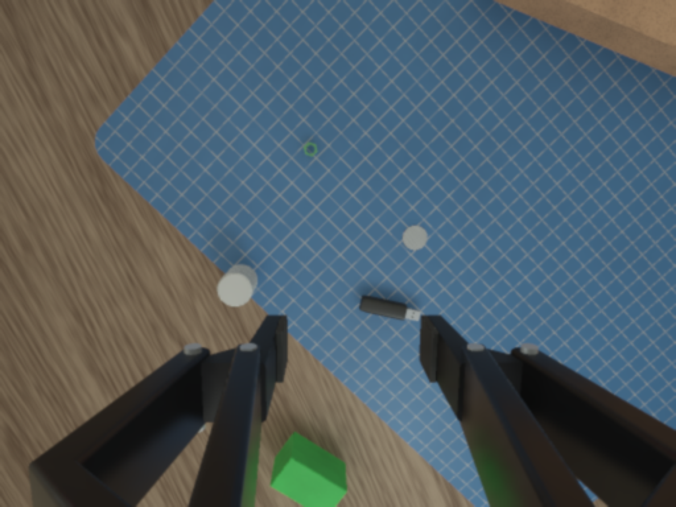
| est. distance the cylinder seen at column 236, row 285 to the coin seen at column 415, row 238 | 14.6 centimetres |
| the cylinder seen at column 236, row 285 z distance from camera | 35.3 centimetres |
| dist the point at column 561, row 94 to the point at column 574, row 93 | 1.0 centimetres |
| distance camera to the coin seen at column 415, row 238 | 38.0 centimetres |
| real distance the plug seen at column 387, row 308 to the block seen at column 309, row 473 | 14.6 centimetres |
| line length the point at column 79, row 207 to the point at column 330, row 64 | 22.6 centimetres |
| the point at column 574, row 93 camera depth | 36.4 centimetres |
